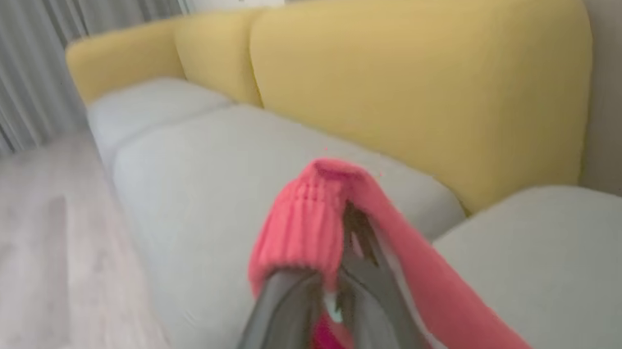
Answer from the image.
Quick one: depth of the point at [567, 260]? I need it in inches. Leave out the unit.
19.8

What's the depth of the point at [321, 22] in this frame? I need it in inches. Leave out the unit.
44.3

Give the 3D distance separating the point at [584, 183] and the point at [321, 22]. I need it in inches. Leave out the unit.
31.5

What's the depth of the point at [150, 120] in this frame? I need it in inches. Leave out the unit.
64.0

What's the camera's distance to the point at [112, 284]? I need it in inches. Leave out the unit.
51.3

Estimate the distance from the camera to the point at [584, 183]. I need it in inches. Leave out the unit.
36.6

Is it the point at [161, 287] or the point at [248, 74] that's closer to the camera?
point at [161, 287]

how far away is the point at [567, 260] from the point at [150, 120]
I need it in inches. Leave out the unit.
59.9

